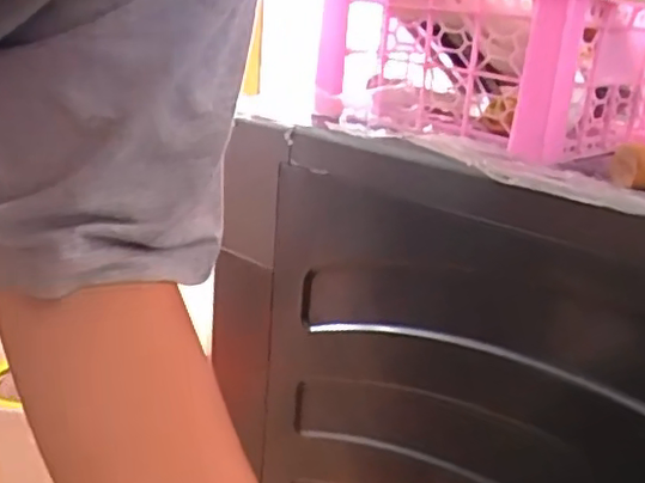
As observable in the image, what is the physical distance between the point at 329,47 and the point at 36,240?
1.062ft

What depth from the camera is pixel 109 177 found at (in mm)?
281

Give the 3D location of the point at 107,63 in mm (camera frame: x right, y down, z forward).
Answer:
(-77, -64, 264)

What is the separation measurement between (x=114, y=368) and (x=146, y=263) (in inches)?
1.80

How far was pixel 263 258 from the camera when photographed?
558 millimetres

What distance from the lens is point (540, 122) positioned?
0.441 metres

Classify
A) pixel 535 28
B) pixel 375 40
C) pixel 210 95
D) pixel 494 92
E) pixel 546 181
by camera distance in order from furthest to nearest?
pixel 375 40 > pixel 494 92 > pixel 535 28 > pixel 546 181 > pixel 210 95

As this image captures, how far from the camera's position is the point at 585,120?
0.484 meters

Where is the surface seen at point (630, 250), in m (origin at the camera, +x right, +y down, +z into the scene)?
(0.181, 0.005, 0.427)

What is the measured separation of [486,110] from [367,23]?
0.176m

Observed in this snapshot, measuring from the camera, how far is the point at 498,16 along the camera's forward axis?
456 millimetres

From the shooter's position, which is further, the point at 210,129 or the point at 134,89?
the point at 210,129

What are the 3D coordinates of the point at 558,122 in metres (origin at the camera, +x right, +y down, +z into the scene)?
(0.144, -0.073, 0.442)

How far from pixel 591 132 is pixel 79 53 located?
360 millimetres

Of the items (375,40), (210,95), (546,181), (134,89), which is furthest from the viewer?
(375,40)

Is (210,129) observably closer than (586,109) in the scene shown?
Yes

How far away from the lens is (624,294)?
440mm

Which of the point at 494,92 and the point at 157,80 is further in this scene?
the point at 494,92

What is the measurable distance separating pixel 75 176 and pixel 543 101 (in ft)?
0.926

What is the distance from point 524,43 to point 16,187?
302 millimetres

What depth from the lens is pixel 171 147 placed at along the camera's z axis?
0.292m

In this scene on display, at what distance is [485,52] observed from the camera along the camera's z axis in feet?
1.532

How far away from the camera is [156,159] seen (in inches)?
11.46
